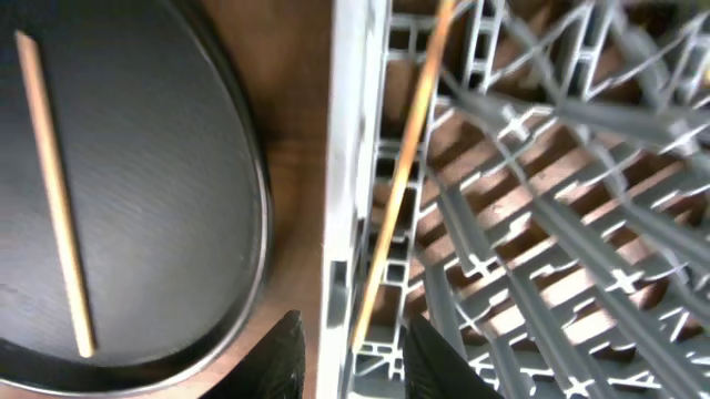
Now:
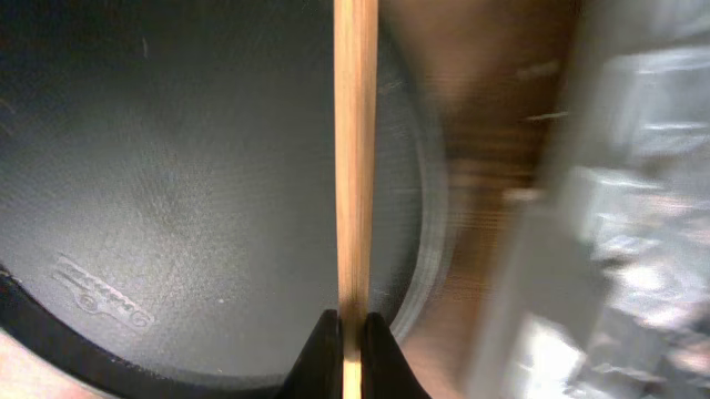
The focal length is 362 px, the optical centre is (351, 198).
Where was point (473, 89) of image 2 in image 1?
[294, 75]
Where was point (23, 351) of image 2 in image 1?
out of view
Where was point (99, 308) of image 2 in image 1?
out of view
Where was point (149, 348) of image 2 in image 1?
[38, 334]
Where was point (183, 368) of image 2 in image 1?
[74, 352]
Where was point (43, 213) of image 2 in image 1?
out of view
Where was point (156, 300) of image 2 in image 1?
[38, 286]
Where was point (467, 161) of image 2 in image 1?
[299, 142]
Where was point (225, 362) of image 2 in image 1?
[113, 344]
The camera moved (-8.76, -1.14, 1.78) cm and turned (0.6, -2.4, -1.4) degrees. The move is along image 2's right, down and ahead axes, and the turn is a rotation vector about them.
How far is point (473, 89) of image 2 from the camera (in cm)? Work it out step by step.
Match in image 1: (294, 75)
Lens distortion: small
Without the rotation = (294, 75) rotated by (-0.6, 2.4, 1.4) degrees = (313, 79)
Shift in x = 313 - 473 = -160 px
Pixels from centre = 313 - 351 = -38 px
Depth = (focal length * move right - pixels from centre * move ahead) / shift = (362 * (-8.76) - (-38) * 1.78) / (-160) = (-3171.12 - (-67.64)) / (-160) = -3103.48 / (-160) = 19.4 cm
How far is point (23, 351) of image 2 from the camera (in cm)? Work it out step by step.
Match in image 1: out of view, so can't triangulate
Estimated depth ~ 31.4 cm
